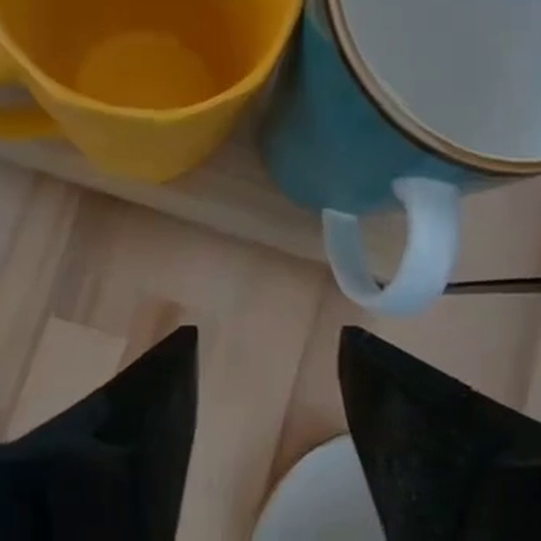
### Seen from the camera, in which direction would pushing the white handle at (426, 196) sideways first bring it nearer to the tan-yellow mug at (140, 58): left or right?
left

### Coming at the tan-yellow mug at (140, 58) from the side nearest the gripper: is that from the right or left in the image?
right

### To slide the white handle to the horizontal centre of the photo, which way should it move, right or left?
left

### If the arm drove the camera straight at either of the white handle or the tan-yellow mug at (140, 58) at the same speed, which would leave more time to stop before impact?
the tan-yellow mug

### Is it correct to say that the tan-yellow mug at (140, 58) sits farther from the camera than the teal mug at (457, 84)?
yes

